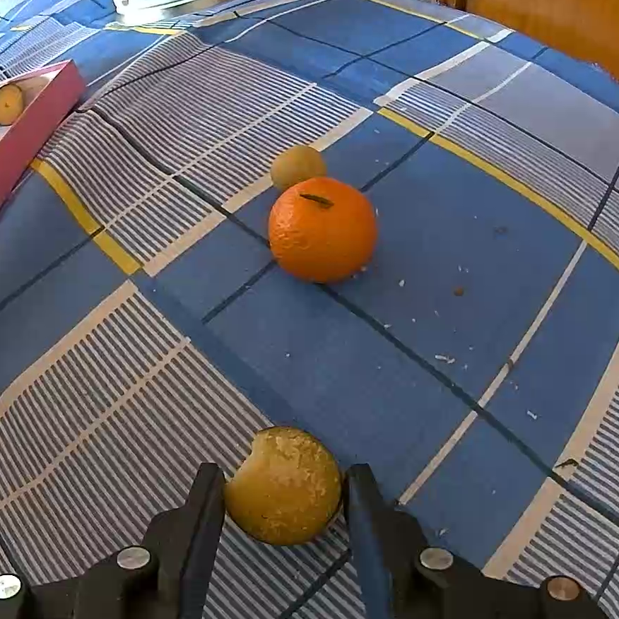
How much jaw opening does the bite-shaped notch require (mm)?
Best guess: 29 mm.
Is the bite-shaped notch nearer the camera than the small yellowish fruit, or is it the reverse?
Should be the bite-shaped notch.
